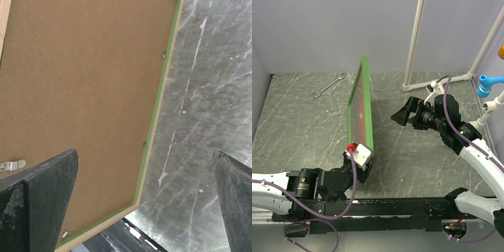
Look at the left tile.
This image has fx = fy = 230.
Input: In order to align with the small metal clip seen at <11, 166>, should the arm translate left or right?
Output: left
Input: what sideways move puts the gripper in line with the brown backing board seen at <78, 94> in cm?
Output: left by 8.2 cm
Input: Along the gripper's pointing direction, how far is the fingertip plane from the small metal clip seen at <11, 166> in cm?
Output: approx. 2.1 cm
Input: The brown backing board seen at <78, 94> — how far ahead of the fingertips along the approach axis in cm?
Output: approx. 11.6 cm
